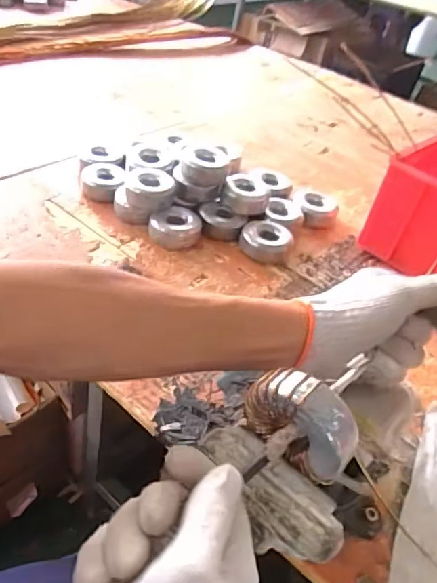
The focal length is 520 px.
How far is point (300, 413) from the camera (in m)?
0.331
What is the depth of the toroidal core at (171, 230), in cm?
75.9
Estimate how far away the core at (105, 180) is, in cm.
83.7
